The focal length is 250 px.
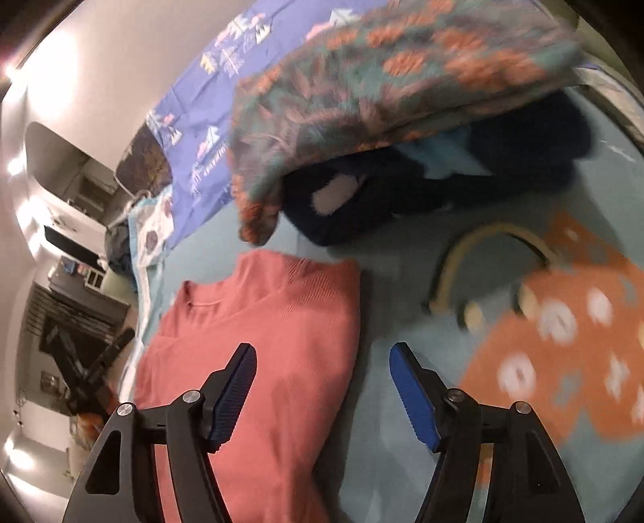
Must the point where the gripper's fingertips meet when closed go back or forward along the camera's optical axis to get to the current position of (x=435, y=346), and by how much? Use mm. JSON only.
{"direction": "back", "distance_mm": 22}

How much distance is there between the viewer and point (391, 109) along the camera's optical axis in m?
0.07

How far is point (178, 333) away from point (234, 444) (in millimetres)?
188

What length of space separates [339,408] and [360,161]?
12.5 centimetres

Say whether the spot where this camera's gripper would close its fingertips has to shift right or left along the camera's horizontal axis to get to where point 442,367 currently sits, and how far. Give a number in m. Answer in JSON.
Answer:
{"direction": "right", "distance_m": 0.054}

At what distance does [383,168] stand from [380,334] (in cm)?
8.3

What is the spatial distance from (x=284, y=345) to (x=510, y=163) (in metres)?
0.15

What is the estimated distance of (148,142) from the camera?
2.639ft

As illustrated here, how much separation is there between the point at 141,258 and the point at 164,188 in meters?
0.34

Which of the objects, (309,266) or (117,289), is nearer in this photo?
(309,266)

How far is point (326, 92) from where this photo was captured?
8.0cm

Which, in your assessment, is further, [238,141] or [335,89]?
[238,141]

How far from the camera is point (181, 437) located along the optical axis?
4.9cm

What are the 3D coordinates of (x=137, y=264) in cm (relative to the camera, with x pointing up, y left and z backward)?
(7.1, 81.4, -86.4)

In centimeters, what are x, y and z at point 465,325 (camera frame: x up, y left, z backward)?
(-2.1, -6.7, -10.3)

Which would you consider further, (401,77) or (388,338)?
(388,338)

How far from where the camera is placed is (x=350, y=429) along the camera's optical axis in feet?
0.37

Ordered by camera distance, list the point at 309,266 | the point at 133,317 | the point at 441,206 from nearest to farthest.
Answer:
1. the point at 441,206
2. the point at 309,266
3. the point at 133,317

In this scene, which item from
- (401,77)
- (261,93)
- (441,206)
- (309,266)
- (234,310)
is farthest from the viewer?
(234,310)

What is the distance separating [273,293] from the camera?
16.2 centimetres

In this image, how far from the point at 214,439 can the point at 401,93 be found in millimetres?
128

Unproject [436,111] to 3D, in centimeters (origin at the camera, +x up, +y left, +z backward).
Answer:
(5.9, -3.9, -6.5)

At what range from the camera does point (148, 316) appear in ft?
2.54

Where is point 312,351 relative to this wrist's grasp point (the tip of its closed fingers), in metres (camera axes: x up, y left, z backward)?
(-0.002, 0.007, -0.002)

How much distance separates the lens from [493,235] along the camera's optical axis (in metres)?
0.11

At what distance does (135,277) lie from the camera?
2.877 feet

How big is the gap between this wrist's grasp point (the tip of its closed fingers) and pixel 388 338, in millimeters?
33
